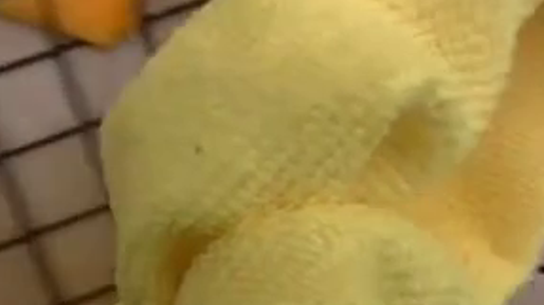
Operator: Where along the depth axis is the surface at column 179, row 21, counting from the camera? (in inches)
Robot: 7.9 in
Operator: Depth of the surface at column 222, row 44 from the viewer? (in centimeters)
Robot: 7.7 cm
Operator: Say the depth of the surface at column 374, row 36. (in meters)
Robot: 0.078 m
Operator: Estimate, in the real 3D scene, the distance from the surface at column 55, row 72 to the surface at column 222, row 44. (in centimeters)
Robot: 12.7 cm
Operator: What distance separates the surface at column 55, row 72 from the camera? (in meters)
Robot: 0.187 m
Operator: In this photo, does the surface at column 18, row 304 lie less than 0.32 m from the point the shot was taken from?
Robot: yep
